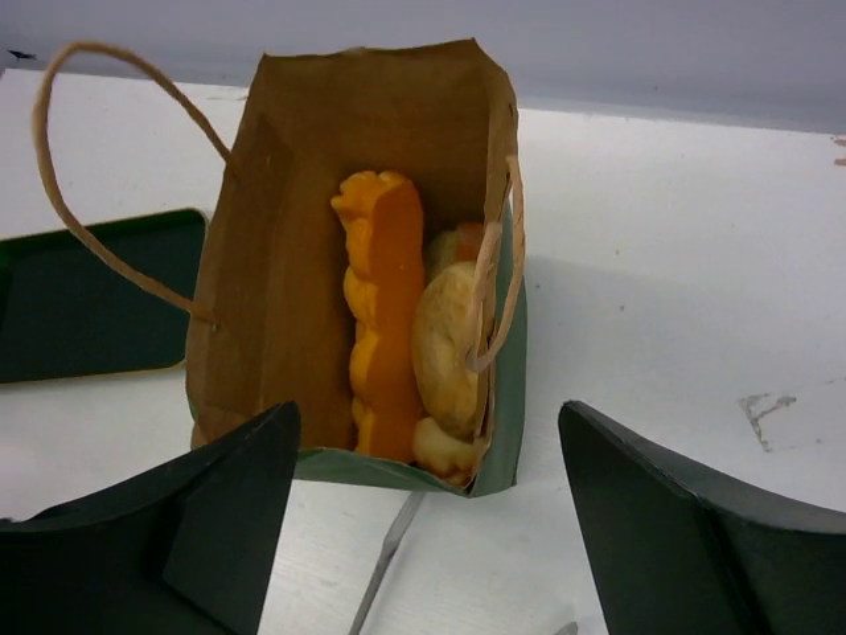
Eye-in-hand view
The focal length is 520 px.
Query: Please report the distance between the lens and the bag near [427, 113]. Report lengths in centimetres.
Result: approximately 29.7 centimeters
